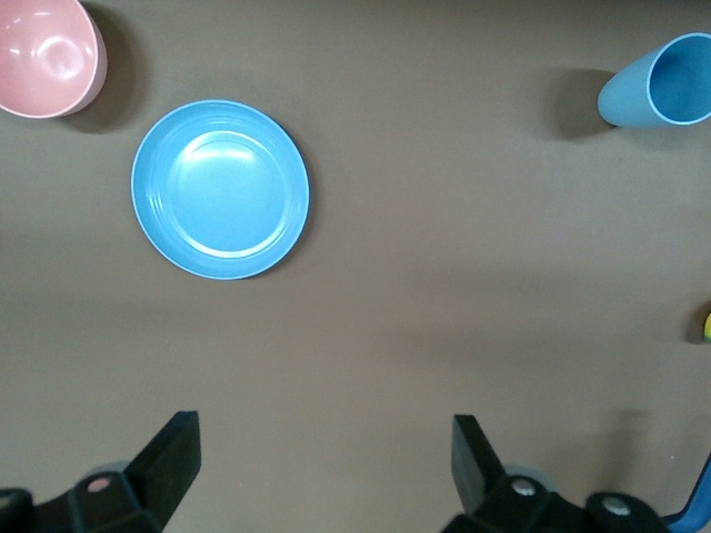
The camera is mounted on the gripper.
Query: What depth would a depth sensor at the camera report for the blue plate at 219,189 in centimeters? No need to be exact. Leave out the unit.
Result: 50
Query: What's the left-right and up-down distance between where the gripper is pointing and the blue plate at 219,189 in centimeters? No need to be exact. Leave out the unit. Positive means right and down.
Result: [-15, -11]
